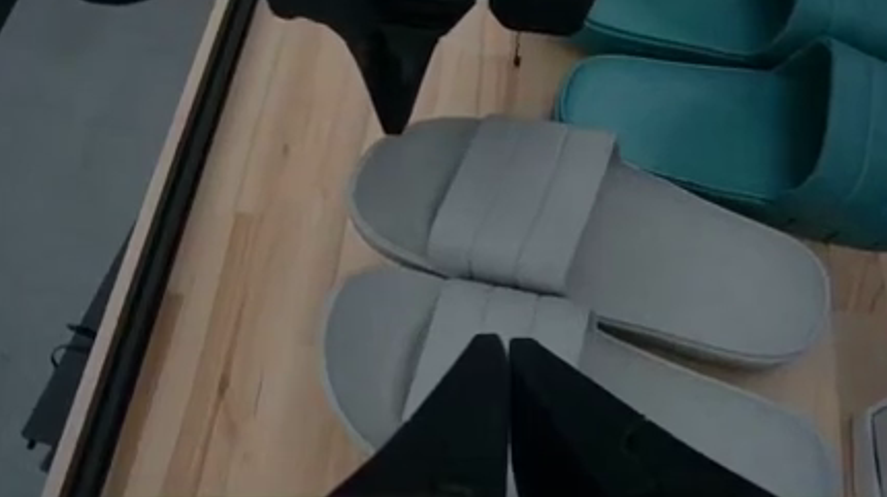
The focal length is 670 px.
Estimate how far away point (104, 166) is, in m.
1.53
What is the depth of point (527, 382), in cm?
8.6
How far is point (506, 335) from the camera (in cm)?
30.4
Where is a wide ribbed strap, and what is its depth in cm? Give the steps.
Pixel: (518, 199)
Edge pixels: (455, 178), (585, 224)
Apparent size = sqrt((585 - 455)**2 + (224 - 178)**2) = 138 px
Actual size ~ 6.9 cm
Distance = focal length * actual size / apparent size = 670 * 6.9 / 138 = 33.5 cm
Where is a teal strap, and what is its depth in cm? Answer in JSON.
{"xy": [844, 5], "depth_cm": 38.6}
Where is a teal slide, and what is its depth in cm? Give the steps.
Pixel: (822, 143)
Edge pixels: (752, 214), (821, 42)
Apparent size = sqrt((821 - 752)**2 + (214 - 42)**2) = 185 px
Actual size ~ 10.4 cm
Distance = focal length * actual size / apparent size = 670 * 10.4 / 185 = 37.7 cm
